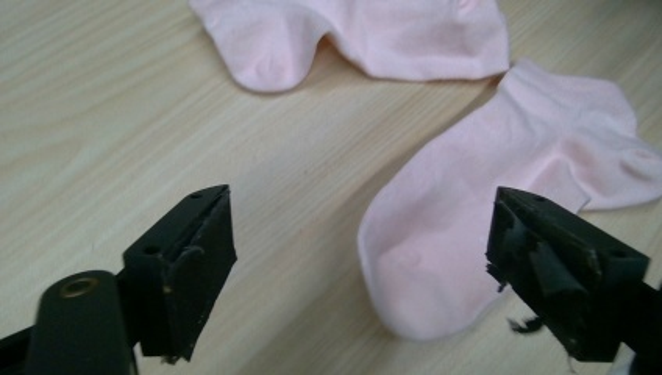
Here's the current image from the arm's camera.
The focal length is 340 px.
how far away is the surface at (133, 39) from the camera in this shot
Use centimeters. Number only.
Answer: 18.8
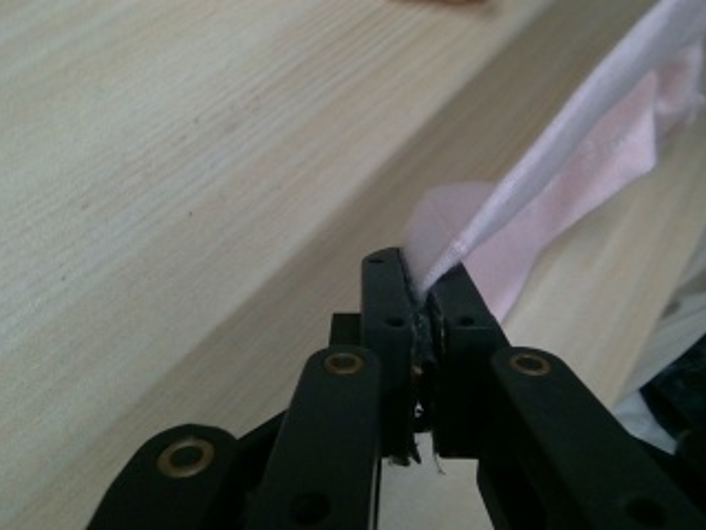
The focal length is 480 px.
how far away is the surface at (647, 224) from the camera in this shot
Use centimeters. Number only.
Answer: 18.1
